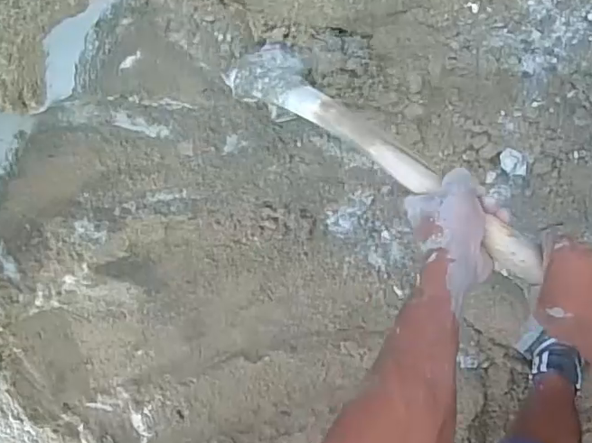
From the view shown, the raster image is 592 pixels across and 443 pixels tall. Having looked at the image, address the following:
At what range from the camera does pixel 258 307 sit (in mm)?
981

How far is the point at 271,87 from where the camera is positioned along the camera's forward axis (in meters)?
0.719

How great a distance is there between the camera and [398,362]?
37.3 cm

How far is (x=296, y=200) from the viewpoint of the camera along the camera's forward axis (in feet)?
3.102

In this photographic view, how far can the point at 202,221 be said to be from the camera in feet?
3.046

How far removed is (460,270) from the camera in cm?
44.4

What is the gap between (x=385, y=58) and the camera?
0.769 meters
